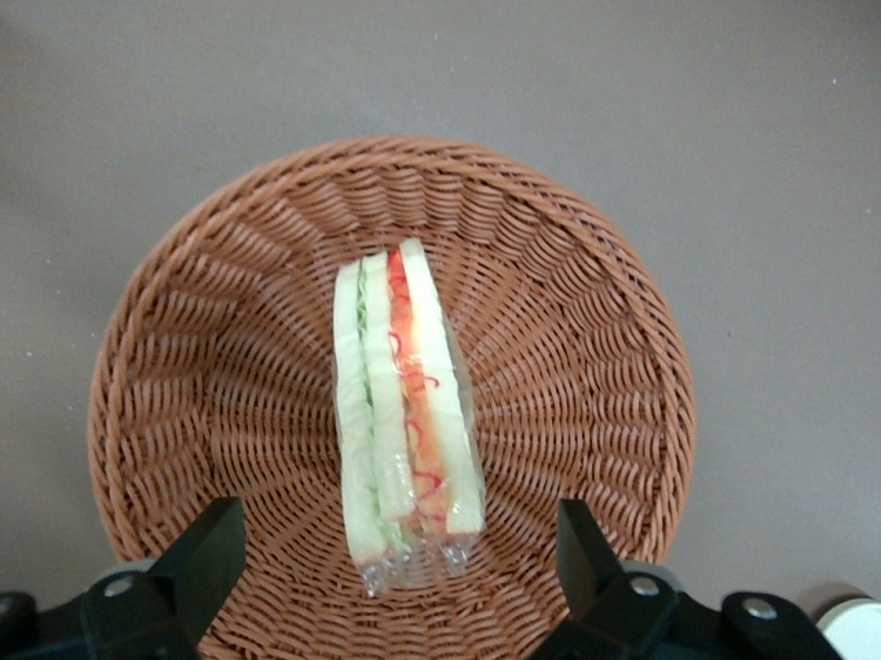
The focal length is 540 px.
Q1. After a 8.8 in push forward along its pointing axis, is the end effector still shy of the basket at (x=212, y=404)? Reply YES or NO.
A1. NO.

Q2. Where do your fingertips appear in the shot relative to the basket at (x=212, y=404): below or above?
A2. Below.

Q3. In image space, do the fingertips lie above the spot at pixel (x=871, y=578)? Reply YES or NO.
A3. YES.

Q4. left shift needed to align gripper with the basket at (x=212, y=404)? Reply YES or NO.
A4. YES.

